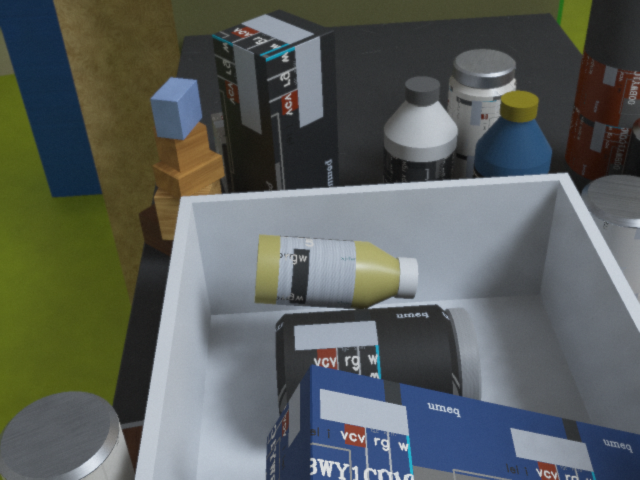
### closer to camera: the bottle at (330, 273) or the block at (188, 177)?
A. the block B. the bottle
B.

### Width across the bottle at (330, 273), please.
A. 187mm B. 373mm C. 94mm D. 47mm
D.

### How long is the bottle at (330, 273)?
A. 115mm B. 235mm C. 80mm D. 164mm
A.

